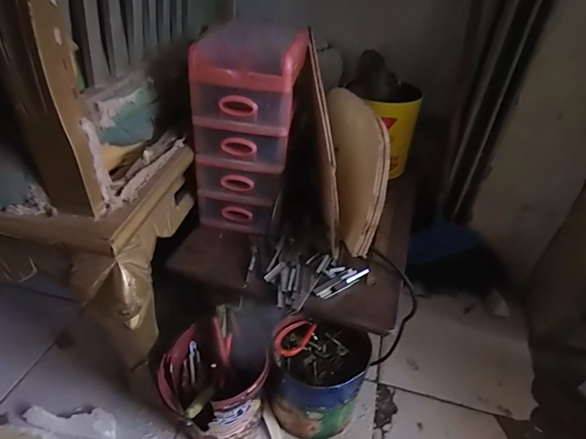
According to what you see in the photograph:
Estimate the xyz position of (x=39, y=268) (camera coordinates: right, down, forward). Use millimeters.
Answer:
(-296, 57, 438)

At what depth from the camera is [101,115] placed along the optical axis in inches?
16.20

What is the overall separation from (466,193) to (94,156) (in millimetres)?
685

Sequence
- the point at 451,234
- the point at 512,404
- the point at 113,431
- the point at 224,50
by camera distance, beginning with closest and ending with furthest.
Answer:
the point at 224,50, the point at 113,431, the point at 512,404, the point at 451,234

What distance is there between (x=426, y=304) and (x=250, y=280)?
0.458 metres

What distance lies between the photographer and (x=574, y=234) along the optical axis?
0.733 meters

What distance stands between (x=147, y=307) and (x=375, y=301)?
29.9cm

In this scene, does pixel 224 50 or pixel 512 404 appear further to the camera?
pixel 512 404

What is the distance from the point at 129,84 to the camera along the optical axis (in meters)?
0.462

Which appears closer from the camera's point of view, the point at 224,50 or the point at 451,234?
the point at 224,50

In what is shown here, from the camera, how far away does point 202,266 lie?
1.808 feet

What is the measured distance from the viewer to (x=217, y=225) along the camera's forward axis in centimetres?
60.2

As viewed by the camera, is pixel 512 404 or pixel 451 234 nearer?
pixel 512 404

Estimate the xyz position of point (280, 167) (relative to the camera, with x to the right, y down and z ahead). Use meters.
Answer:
(-0.018, -0.074, 0.544)

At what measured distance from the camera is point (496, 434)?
0.625m

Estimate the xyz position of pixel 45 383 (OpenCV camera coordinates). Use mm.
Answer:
(-421, 279, 631)

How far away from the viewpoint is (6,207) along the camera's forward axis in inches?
15.36

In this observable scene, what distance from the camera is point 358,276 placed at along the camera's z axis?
540mm

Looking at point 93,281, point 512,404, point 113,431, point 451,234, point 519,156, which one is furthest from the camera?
point 451,234

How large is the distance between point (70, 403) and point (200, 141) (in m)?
0.470

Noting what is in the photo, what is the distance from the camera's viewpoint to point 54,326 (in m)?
0.701

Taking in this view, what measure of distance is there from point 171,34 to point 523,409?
87.7 cm

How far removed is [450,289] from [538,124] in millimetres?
364
